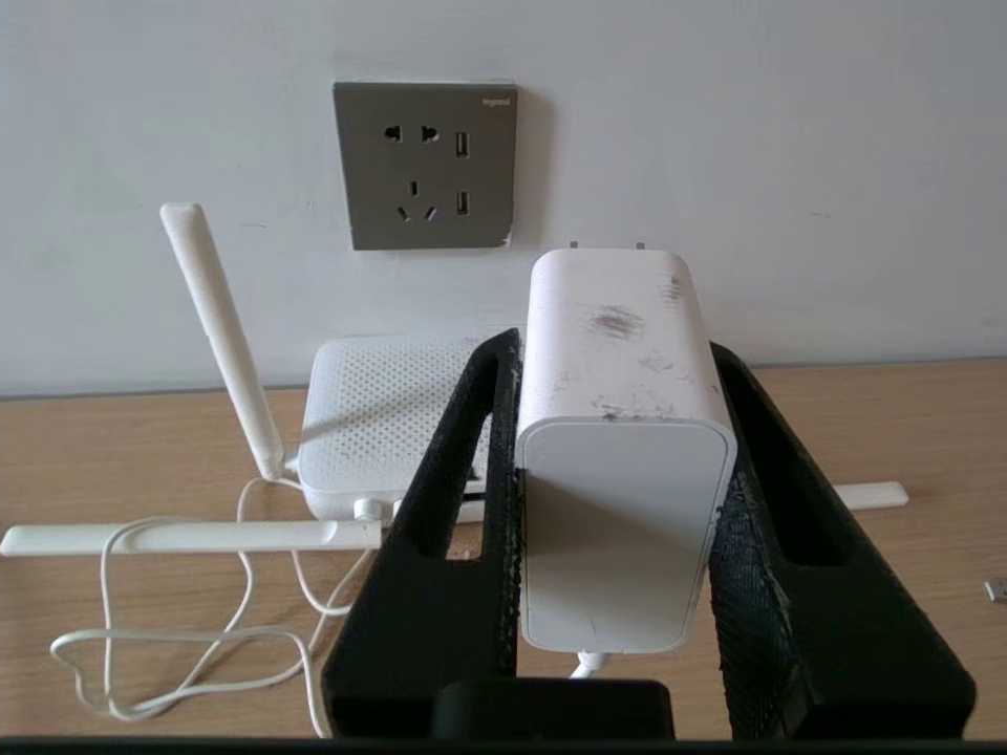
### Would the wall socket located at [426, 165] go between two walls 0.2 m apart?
yes

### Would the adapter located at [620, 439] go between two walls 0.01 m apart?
no

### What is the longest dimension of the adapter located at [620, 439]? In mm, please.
approximately 73 mm

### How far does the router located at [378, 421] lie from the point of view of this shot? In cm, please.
approximately 36.4 cm

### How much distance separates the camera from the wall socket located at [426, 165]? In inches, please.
approximately 13.2 in

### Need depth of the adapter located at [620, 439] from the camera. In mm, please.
approximately 92 mm

